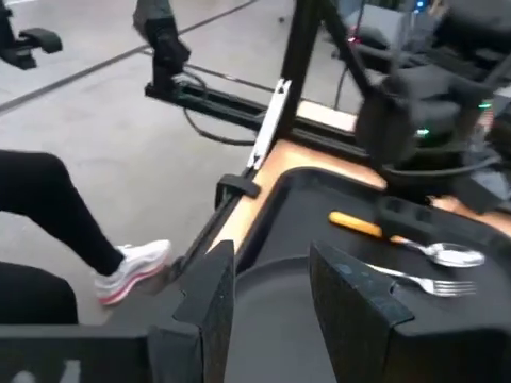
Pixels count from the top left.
Q: Where do I need to move, side to side and up and down, to be pointing at the fork? [millimeters]
A: 225 right, then 194 down
Q: What is the full left/right, up/down, forward/back move of the jaws toward the spoon? [millimeters]
A: 258 right, then 176 down, then 294 forward
Q: Please estimate how far the fork lies ahead of the gripper tips along its pointing axis. [millimeters] Digits only.
A: 248
